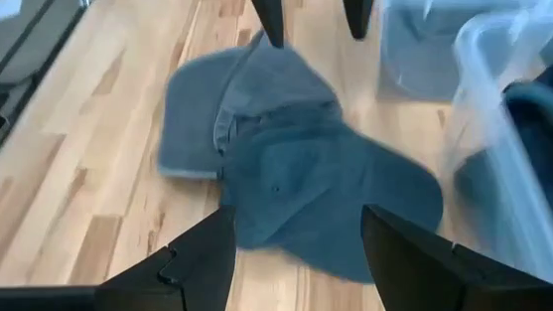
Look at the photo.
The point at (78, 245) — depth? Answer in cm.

Estimated at 34.1 cm.

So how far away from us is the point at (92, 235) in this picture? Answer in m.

It's about 0.346 m away.

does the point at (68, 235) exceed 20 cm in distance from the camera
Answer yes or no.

yes

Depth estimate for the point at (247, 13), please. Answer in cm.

That's 55.0 cm.

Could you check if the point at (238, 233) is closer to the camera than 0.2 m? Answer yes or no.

no

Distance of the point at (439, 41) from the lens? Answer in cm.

I'd estimate 31.1 cm.

